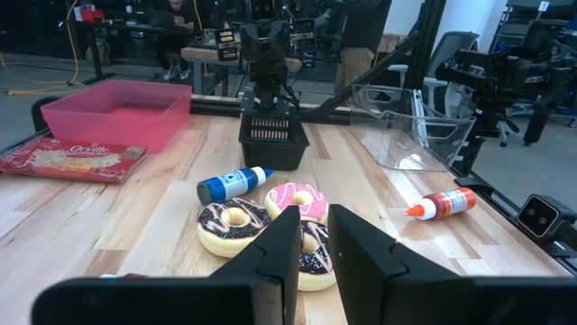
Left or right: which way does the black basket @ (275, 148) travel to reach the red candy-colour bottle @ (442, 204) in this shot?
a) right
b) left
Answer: a
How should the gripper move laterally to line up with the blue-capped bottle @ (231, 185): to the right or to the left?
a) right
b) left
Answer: b
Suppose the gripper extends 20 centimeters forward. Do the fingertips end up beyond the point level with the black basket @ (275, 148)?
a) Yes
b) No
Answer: b
